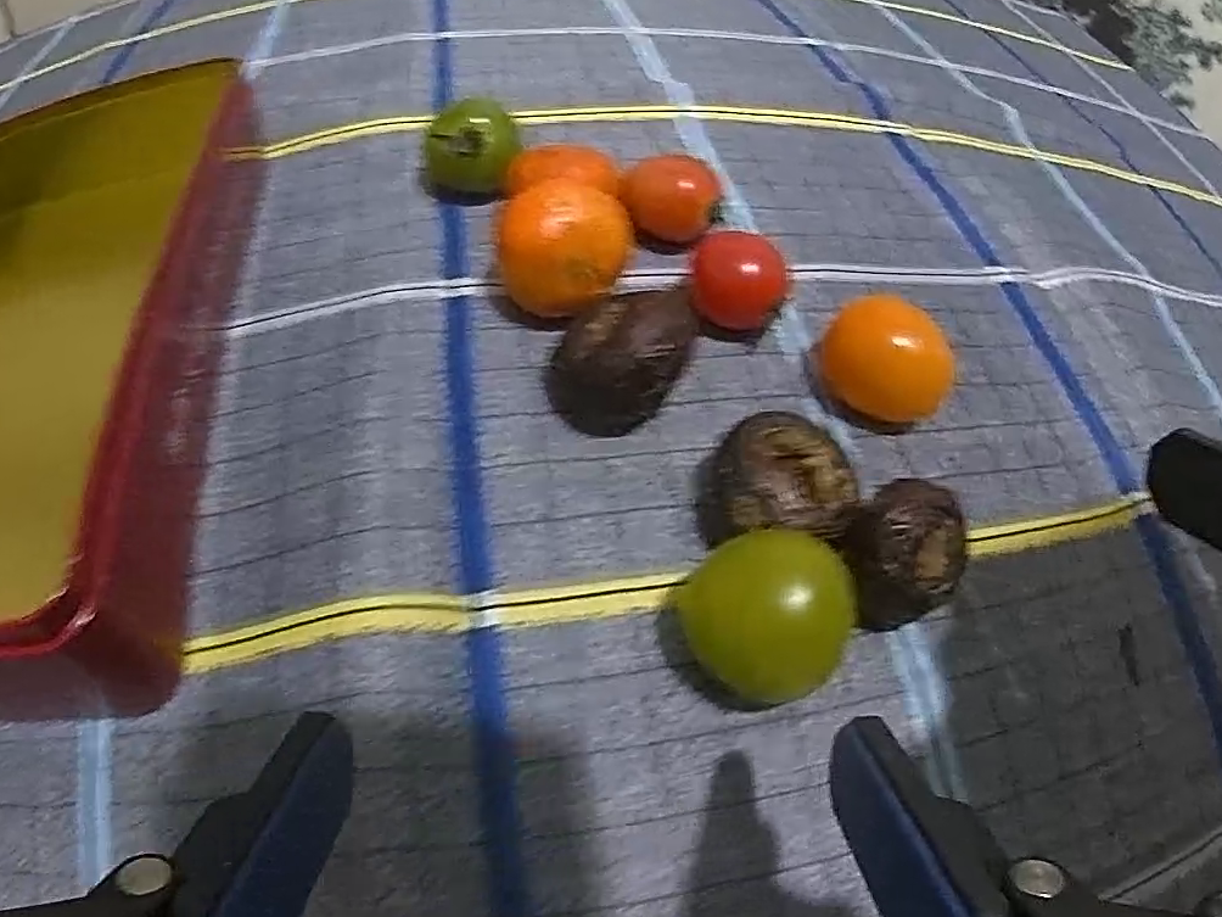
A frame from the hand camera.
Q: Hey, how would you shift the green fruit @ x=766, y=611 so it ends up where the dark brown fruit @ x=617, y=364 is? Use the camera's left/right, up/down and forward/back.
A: Left by 27 mm, then up by 56 mm, then forward by 39 mm.
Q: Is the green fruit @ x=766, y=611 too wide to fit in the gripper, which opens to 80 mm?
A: Nope.
